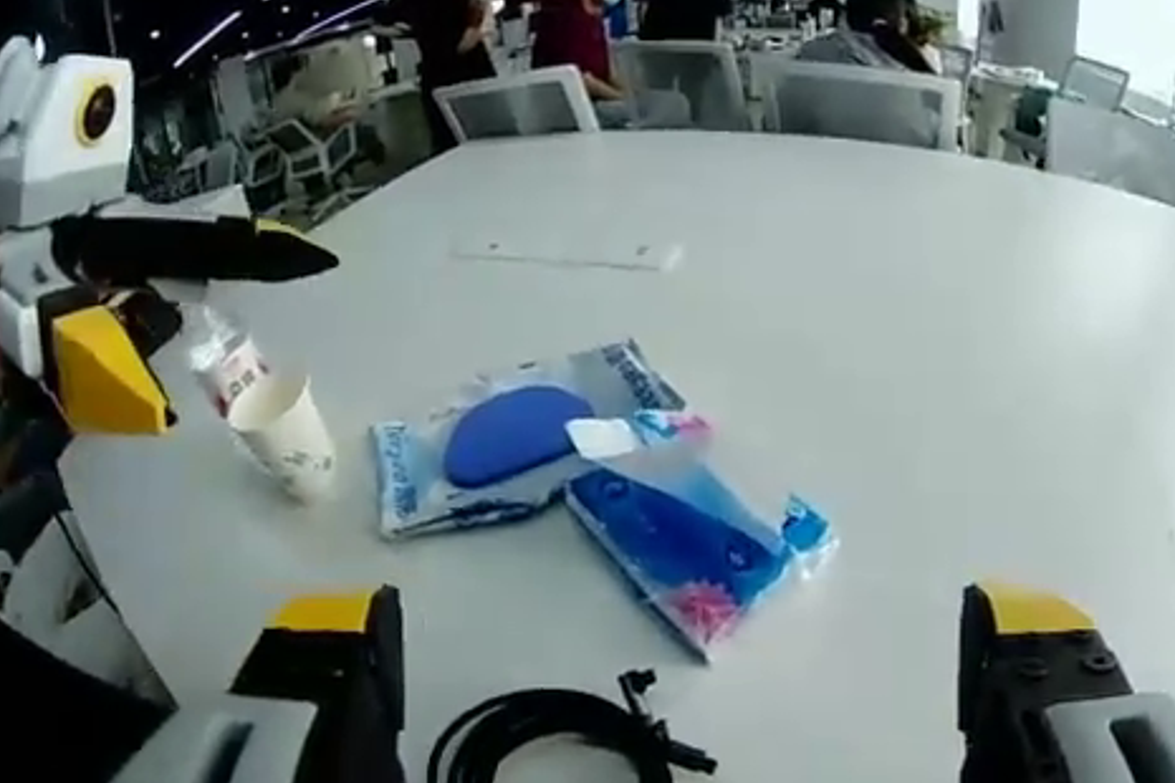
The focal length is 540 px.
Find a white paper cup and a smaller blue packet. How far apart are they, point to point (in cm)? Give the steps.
White paper cup: pixel (284, 428), depth ~ 30.2 cm
Smaller blue packet: pixel (693, 536), depth ~ 28.1 cm
Difference across the image ~ 28.3 cm
Depth difference = 30.2 - 28.1 = 2.1 cm
Total distance = sqrt(difference across the image**2 + depth difference**2) = sqrt(28.3**2 + 2.1**2) = 28.4 cm
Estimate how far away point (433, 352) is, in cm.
49.4
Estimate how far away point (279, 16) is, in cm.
370.2
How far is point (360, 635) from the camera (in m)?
0.07
